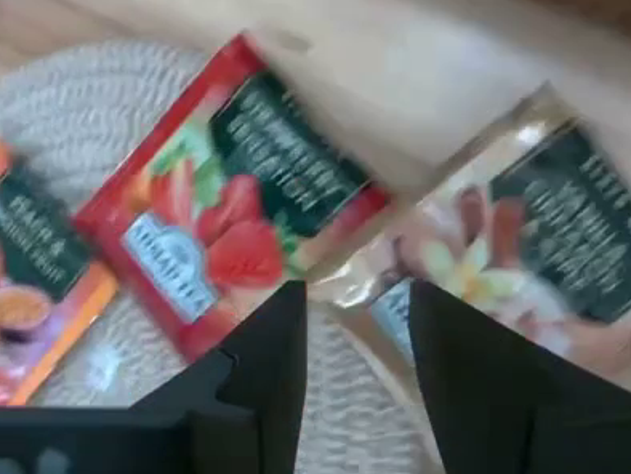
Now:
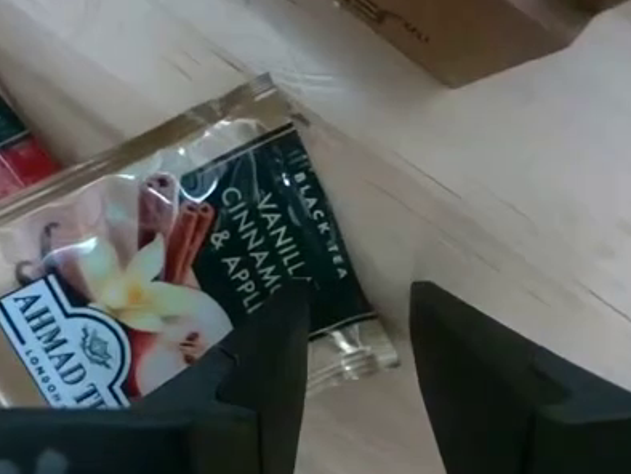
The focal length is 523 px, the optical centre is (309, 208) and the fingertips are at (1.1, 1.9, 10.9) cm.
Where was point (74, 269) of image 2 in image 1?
[423, 269]
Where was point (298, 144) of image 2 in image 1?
[584, 133]
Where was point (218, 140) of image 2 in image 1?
[515, 144]
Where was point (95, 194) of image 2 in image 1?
[426, 209]
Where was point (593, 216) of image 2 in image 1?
out of view
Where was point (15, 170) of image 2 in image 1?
[368, 206]
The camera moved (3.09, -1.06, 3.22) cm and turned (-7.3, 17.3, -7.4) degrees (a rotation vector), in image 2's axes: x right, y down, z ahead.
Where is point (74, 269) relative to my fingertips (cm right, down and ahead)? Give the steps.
Match in image 1: (423, 269)
Lens distortion: small
Without the rotation = (423, 269) rotated by (7.3, -17.3, 7.4) degrees = (259, 205)
Parallax in x = 259 - 74 = 185 px
Pixels from centre = 259 - 309 = -50 px
Depth = (focal length · move right - pixels from centre · move ahead) / parallax = (523 · 3.09 - (-50) · 3.22) / 185 = (1616.07 - (-161)) / 185 = 1777.07 / 185 = 9.6 cm
Right of the camera = (x - centre x) · depth / focal length = (74 - 309) · 9.6 / 523 = -4.3 cm
Down from the camera = (y - centre y) · depth / focal length = (269 - 208) · 9.6 / 523 = 1.1 cm
From the fingertips = (right, down, depth) - fingertips = (-4.3, 1.1, 9.6) - (1.1, 1.9, 10.9) = (-5.4, -0.8, -1.3) cm
Between the fingers? no
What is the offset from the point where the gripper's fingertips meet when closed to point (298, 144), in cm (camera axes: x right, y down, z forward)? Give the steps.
Match in image 1: (584, 133)
Lens distortion: small
Without the rotation = (584, 133) rotated by (7.3, -17.3, 7.4) degrees = (420, 98)
Parallax in x = 420 - 298 = 122 px
Pixels from centre = 420 - 309 = 111 px
Depth = (focal length · move right - pixels from centre · move ahead) / parallax = (523 · 3.09 - 111 · 3.22) / 122 = (1616.07 - 357.42) / 122 = 1258.65 / 122 = 10.3 cm
Right of the camera = (x - centre x) · depth / focal length = (298 - 309) · 10.3 / 523 = -0.2 cm
Down from the camera = (y - centre y) · depth / focal length = (144 - 208) · 10.3 / 523 = -1.3 cm
From the fingertips = (right, down, depth) - fingertips = (-0.2, -1.3, 10.3) - (1.1, 1.9, 10.9) = (-1.3, -3.2, -0.6) cm
Between the fingers? no
